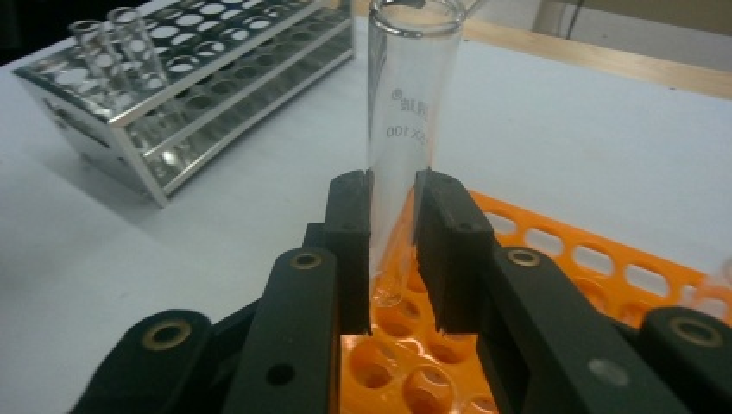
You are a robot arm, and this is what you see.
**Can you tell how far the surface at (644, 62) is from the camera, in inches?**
16.3

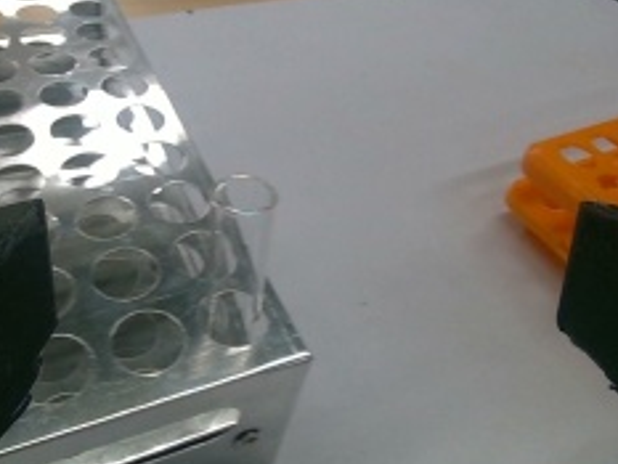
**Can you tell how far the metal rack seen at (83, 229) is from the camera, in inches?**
6.5

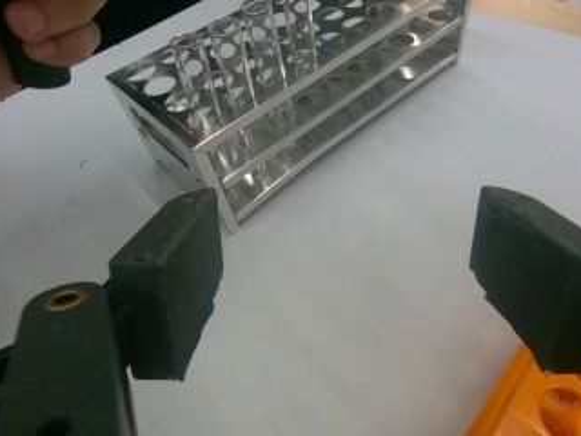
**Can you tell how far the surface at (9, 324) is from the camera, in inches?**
9.4

